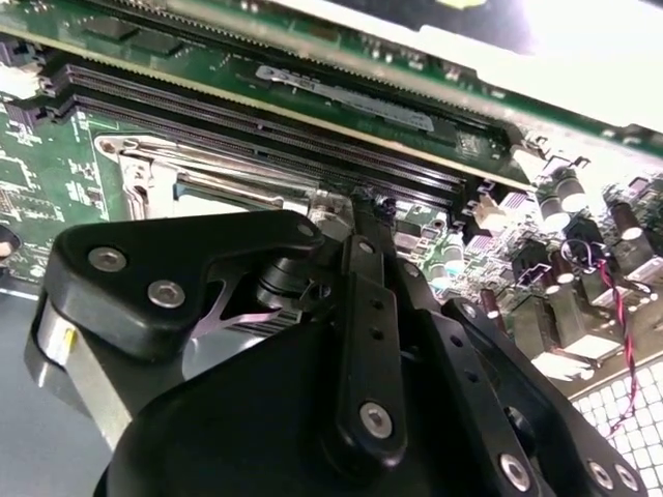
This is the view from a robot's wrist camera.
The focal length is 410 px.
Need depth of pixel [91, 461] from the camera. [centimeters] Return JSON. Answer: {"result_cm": 19.3}
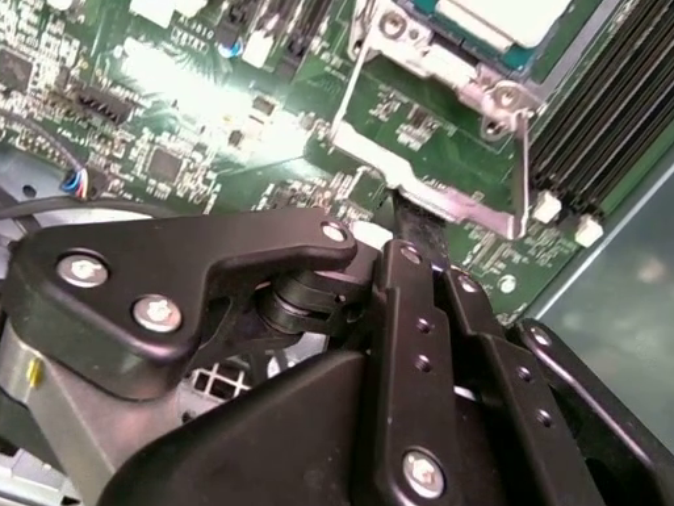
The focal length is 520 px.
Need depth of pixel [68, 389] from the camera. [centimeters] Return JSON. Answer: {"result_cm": 6.9}
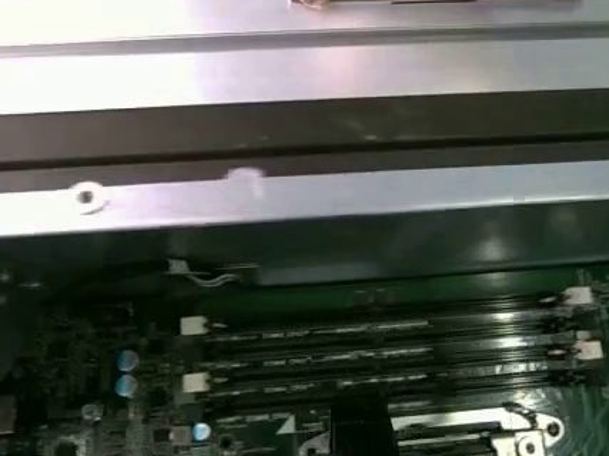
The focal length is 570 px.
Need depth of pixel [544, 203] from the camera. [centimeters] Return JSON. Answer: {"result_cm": 8.5}
